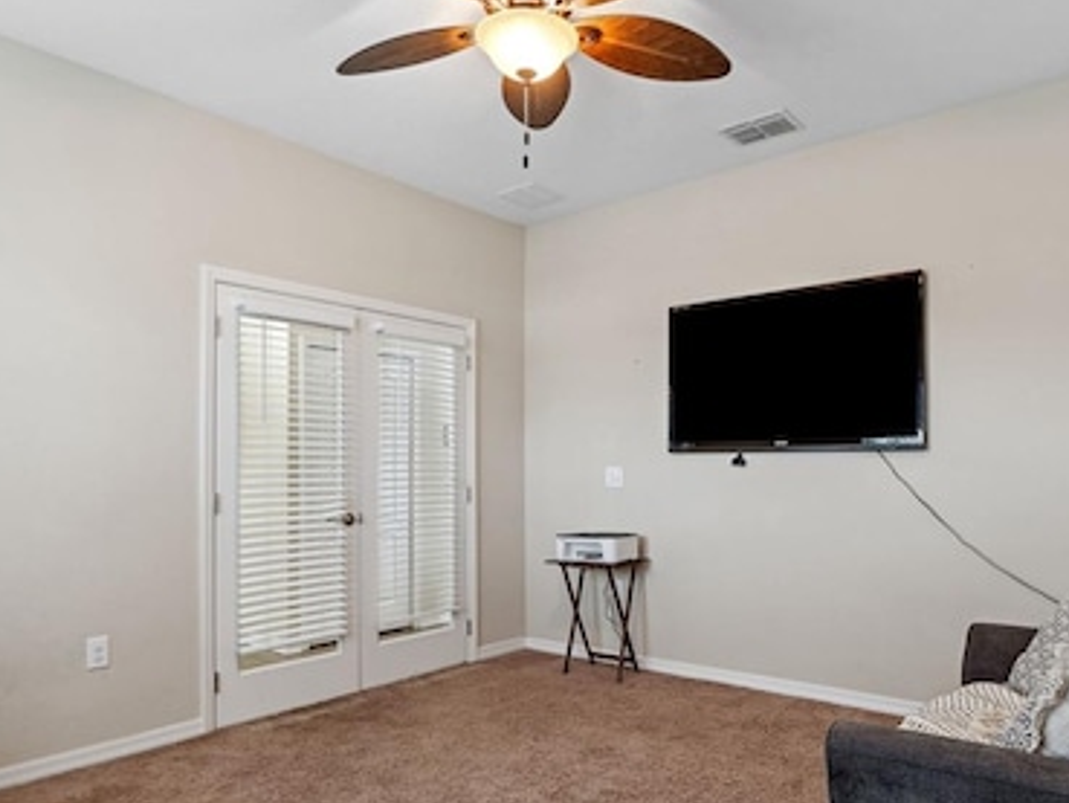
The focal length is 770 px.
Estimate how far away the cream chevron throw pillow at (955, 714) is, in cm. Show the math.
Opposite edges: (899, 724), (1006, 741)
True size ~ 29.6 cm
Size in the image = sqrt((1006 - 899)**2 + (741 - 724)**2) = 108 px
Depth = focal length * true size / size in the image = 770 * 29.6 / 108 = 211.0 cm
